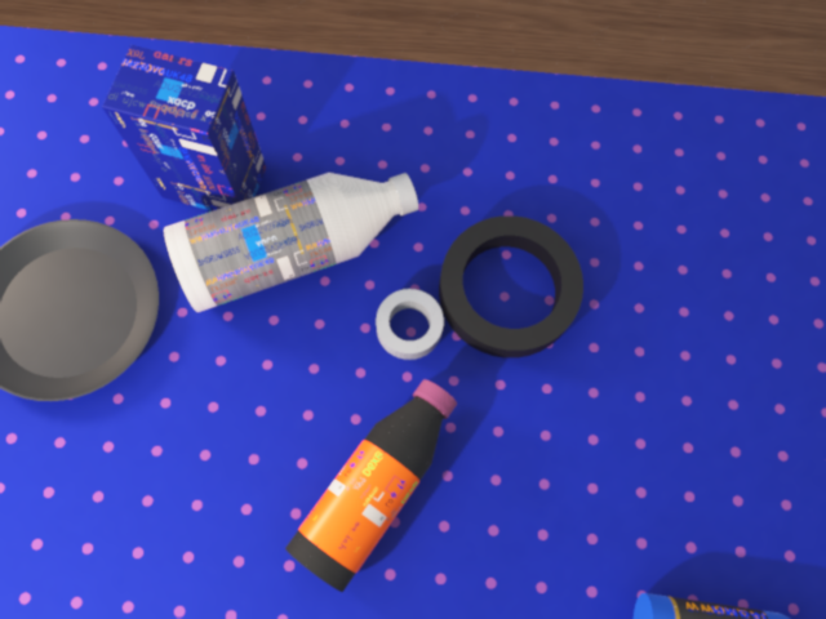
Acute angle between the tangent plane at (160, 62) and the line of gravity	90 degrees
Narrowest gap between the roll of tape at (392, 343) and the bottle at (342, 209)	4 centimetres
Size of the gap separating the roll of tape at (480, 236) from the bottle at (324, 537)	5 centimetres
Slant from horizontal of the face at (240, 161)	90 degrees
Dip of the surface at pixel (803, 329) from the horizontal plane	0 degrees
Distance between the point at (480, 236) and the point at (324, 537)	25 centimetres
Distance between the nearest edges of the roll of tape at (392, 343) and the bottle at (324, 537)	2 centimetres
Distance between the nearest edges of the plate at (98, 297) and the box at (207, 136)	4 centimetres
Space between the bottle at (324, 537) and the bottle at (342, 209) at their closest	11 centimetres
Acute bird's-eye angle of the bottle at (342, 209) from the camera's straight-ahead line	64 degrees
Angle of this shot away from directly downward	18 degrees
